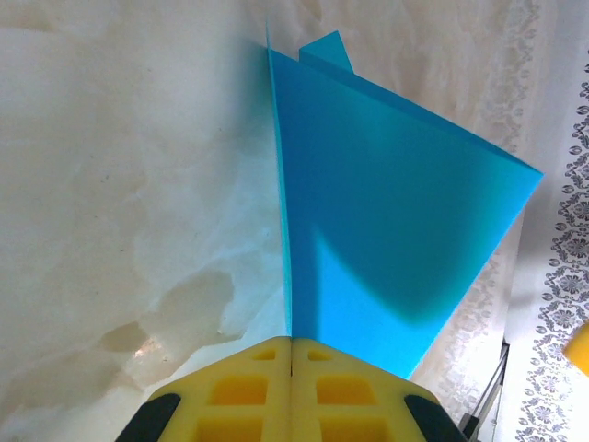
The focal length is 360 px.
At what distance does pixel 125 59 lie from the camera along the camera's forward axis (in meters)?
0.08

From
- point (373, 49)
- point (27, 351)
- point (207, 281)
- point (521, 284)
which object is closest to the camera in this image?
point (27, 351)

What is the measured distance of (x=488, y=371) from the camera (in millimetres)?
520

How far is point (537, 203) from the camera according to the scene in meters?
0.58

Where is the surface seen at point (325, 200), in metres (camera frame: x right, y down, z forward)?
(0.013, -0.008, 0.126)

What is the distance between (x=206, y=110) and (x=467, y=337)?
0.38 m

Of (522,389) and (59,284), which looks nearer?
(59,284)

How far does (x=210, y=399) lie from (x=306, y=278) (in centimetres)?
6.5

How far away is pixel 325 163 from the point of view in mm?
124

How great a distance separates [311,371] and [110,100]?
0.232ft

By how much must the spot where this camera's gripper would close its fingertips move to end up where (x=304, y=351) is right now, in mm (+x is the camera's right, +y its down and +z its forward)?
(3, -5, -12)

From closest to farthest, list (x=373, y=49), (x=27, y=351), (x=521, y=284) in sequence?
1. (x=27, y=351)
2. (x=373, y=49)
3. (x=521, y=284)

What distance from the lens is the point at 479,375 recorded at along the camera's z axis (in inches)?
18.57

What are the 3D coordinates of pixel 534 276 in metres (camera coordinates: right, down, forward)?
(0.411, 0.088, 0.599)

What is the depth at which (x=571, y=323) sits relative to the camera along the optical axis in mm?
574

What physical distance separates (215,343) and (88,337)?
3.9cm

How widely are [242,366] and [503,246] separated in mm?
477

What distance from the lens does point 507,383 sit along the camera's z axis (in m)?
0.65

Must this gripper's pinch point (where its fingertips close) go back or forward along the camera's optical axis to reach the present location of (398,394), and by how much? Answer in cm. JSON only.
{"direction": "back", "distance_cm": 3.0}

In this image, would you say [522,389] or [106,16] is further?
[522,389]

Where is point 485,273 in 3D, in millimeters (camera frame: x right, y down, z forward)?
(217, 54, 395)

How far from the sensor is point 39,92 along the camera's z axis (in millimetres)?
68

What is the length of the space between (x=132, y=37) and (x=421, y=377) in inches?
11.40

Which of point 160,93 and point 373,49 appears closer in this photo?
point 160,93

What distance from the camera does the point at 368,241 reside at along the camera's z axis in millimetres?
135

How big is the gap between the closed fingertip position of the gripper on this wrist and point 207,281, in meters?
0.03

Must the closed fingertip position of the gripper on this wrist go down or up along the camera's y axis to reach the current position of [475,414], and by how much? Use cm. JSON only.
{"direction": "down", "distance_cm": 22.8}
